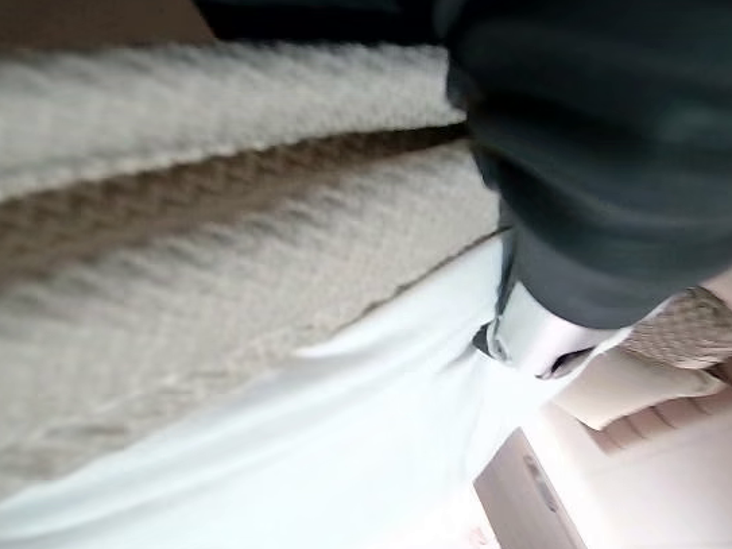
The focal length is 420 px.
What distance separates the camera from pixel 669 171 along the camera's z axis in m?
0.07

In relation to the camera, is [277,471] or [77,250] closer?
[77,250]

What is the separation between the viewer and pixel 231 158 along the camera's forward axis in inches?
3.15

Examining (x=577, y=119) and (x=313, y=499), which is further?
(x=313, y=499)

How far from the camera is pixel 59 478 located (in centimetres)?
9.1

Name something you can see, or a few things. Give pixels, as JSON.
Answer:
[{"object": "cream knitted blanket", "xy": [155, 273]}]

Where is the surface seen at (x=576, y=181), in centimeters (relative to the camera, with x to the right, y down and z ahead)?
(3.9, -1.7, 7.8)

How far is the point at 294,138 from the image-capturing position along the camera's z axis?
0.268 ft

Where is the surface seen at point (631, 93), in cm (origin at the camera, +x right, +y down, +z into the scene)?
(4.1, -2.8, 6.5)

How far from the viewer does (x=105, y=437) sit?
3.59 inches

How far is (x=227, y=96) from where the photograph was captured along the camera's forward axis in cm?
7.1

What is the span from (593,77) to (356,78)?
0.04 meters

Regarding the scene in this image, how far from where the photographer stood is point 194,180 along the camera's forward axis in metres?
0.08

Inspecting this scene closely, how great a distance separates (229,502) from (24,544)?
0.158ft

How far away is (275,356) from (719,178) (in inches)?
3.56

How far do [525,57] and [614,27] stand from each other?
1.5 cm

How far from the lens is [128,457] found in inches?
4.04

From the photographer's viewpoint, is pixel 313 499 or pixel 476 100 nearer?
pixel 476 100
